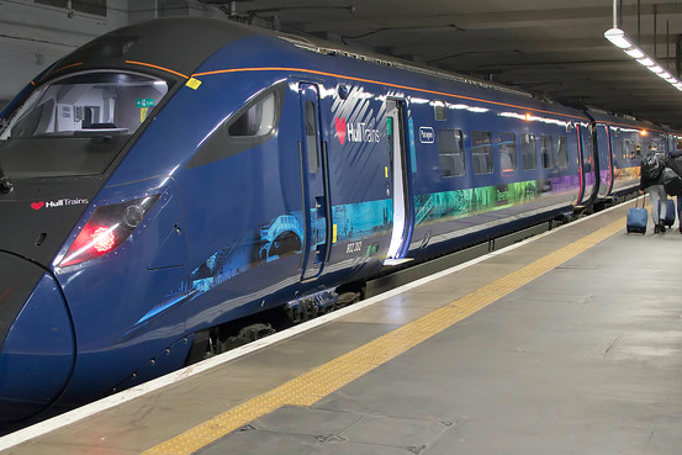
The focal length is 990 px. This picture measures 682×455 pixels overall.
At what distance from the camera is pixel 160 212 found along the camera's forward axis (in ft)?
20.3

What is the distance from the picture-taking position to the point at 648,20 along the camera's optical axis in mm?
20759

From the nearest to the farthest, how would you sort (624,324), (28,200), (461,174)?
(28,200)
(624,324)
(461,174)

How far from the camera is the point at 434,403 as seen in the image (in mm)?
5290

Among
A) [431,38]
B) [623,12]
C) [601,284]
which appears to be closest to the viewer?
[601,284]

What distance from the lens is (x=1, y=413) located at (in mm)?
5643

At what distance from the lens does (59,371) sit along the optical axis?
221 inches

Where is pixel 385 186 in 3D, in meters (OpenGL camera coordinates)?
(0.44, 0.40, -9.87)

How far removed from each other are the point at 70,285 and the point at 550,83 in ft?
101

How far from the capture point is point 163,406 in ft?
16.9

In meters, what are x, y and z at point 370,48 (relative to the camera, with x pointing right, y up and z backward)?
(0.70, 4.26, -23.70)

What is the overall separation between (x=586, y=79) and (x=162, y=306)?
29.3m

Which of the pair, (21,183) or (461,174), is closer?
(21,183)

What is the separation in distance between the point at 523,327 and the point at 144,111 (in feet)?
10.6

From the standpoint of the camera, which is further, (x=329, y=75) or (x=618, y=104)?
(x=618, y=104)

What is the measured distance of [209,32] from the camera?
295 inches

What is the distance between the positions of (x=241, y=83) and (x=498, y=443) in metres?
3.70

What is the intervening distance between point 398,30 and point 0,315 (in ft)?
54.2

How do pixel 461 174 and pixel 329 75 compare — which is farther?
pixel 461 174

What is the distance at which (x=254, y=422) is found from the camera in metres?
4.91

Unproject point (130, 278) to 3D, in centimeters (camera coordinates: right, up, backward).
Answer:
(-127, -31, -590)

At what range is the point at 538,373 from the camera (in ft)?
19.8

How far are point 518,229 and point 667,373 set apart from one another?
11.9 metres
